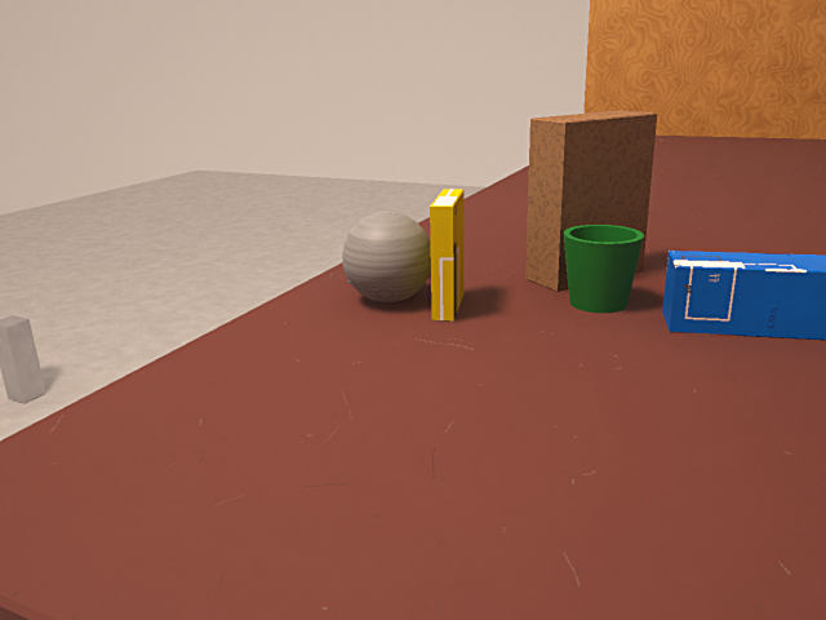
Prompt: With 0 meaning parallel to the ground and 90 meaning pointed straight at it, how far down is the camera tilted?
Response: 20 degrees

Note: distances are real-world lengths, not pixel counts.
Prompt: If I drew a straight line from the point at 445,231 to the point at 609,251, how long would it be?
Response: 4 inches

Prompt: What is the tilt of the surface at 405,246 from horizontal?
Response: 62 degrees

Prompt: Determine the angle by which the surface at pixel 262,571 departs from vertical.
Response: 90 degrees

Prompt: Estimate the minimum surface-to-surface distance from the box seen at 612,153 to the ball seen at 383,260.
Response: 3 inches

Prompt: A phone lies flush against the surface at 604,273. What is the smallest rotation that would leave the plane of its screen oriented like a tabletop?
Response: 82 degrees

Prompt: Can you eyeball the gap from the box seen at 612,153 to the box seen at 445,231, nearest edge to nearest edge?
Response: 2 inches

